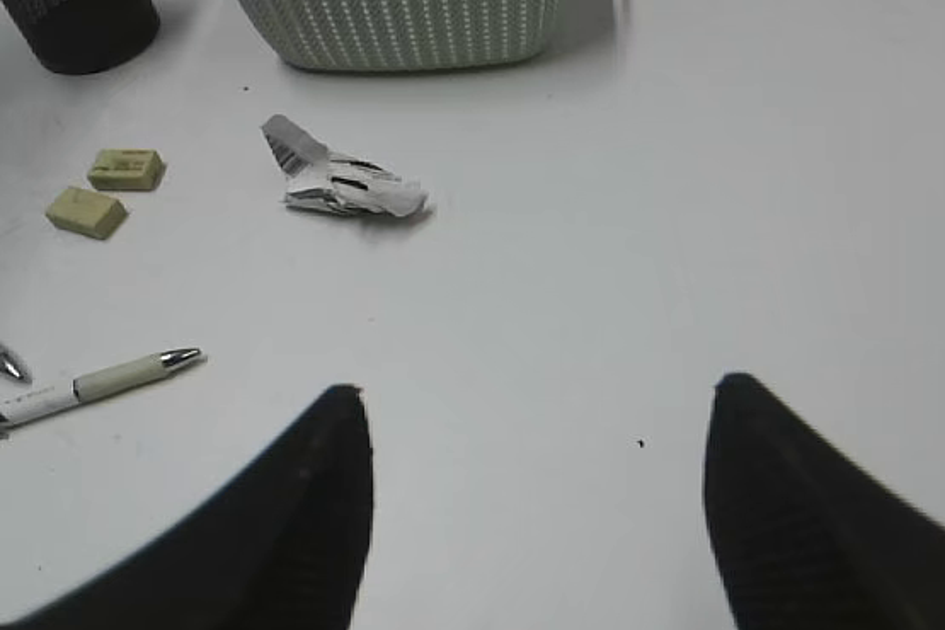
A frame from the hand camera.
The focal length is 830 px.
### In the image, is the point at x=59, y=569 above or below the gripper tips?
below

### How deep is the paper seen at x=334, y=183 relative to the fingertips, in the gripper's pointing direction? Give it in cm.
31.7cm

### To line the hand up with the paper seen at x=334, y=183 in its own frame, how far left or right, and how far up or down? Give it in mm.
left by 101mm and down by 67mm

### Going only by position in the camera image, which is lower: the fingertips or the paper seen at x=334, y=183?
the fingertips

